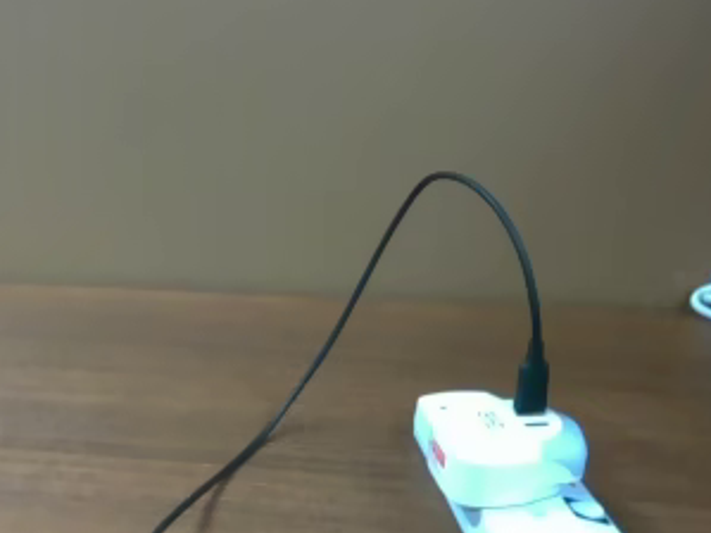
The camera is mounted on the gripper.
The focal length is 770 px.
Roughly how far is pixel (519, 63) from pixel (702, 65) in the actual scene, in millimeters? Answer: 132 millimetres
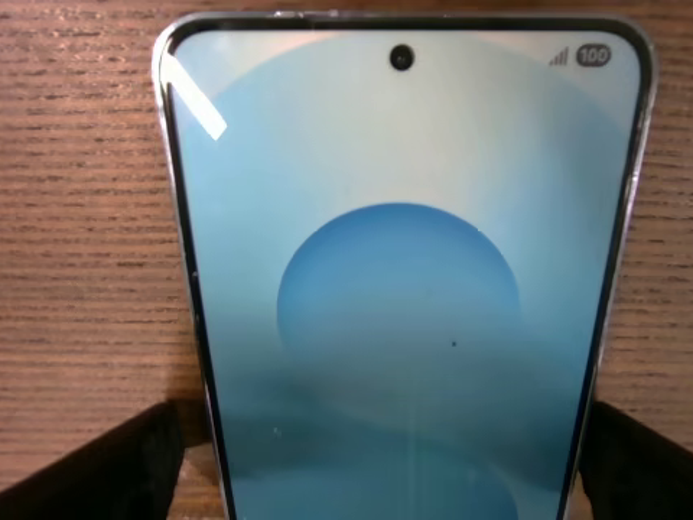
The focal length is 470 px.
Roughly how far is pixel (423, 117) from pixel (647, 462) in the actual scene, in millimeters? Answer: 64 millimetres
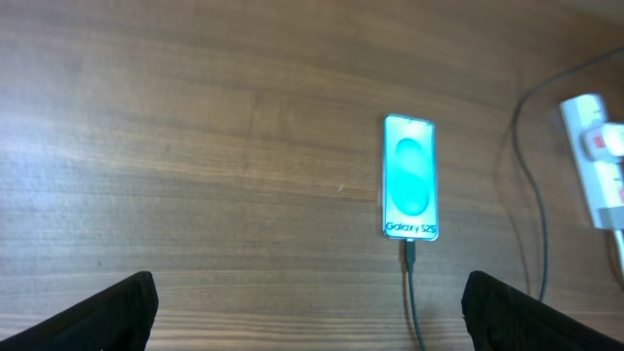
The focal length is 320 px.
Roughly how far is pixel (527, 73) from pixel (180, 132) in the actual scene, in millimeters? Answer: 518 millimetres
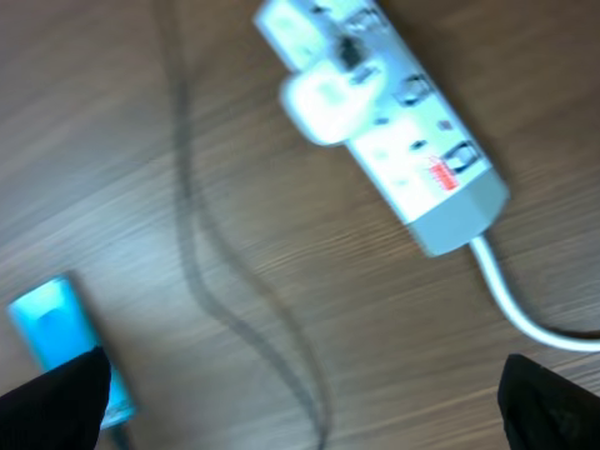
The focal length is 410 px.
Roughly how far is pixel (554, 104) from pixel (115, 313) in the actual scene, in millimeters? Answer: 383 millimetres
